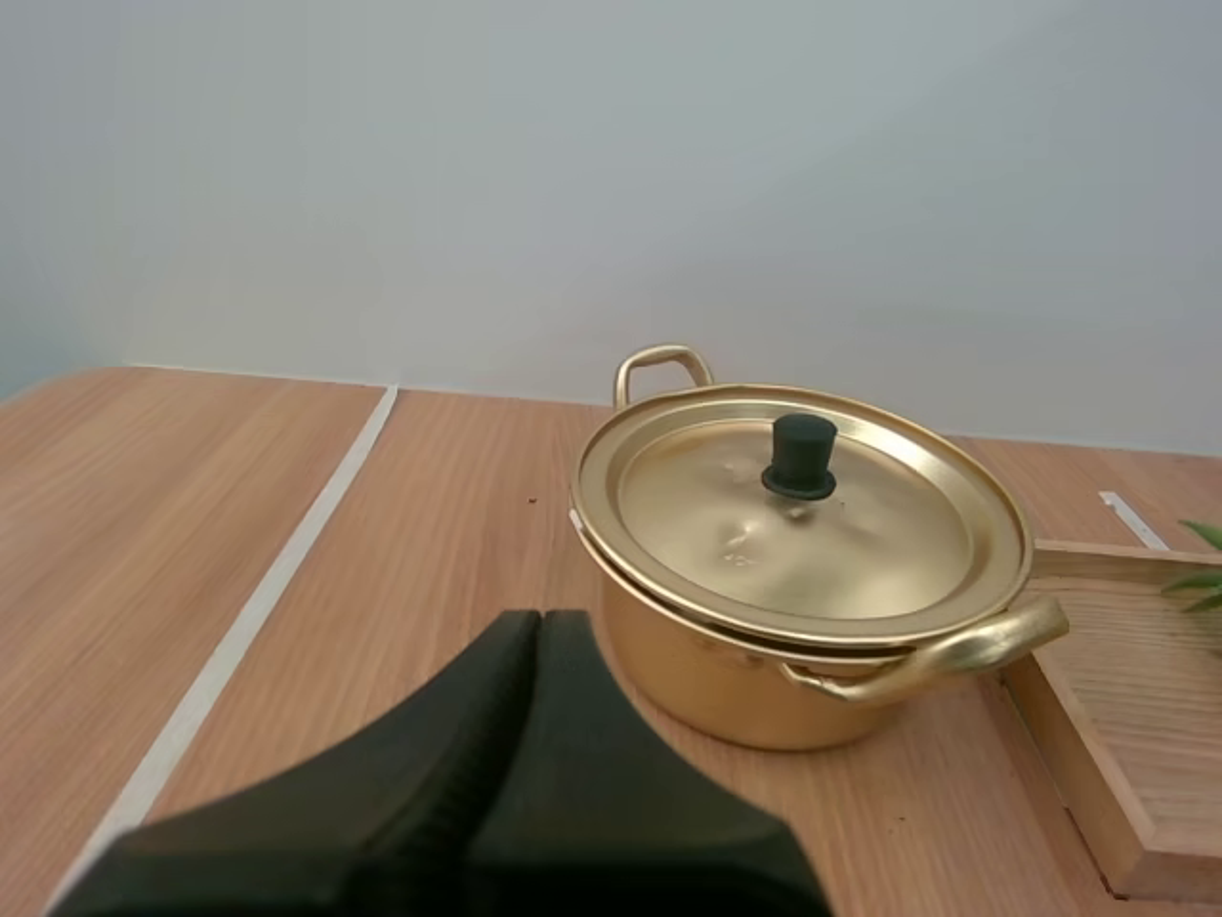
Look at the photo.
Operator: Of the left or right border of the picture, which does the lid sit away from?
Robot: left
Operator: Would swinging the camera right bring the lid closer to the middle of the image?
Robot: yes
